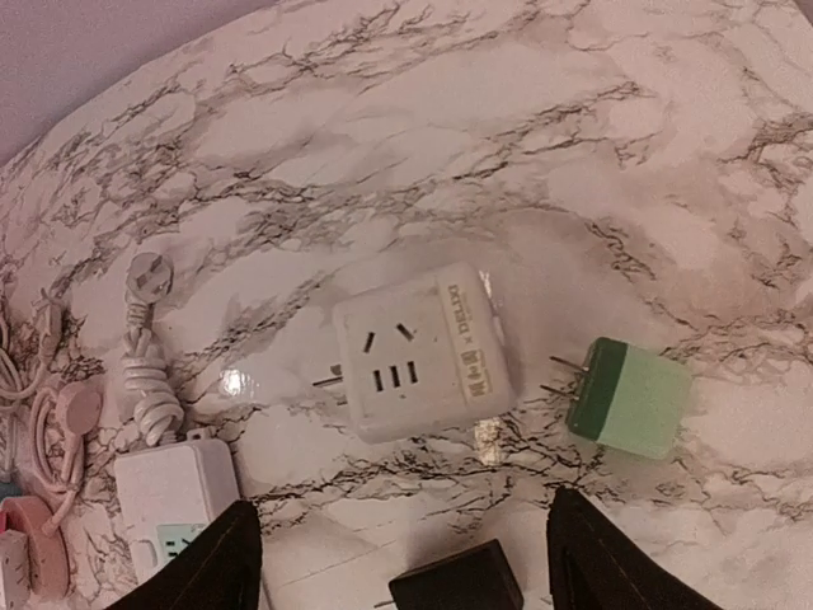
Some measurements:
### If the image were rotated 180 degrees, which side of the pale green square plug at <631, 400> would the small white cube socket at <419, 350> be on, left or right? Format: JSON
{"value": "right"}

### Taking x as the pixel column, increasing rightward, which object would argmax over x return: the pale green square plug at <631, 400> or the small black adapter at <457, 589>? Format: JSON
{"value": "the pale green square plug"}

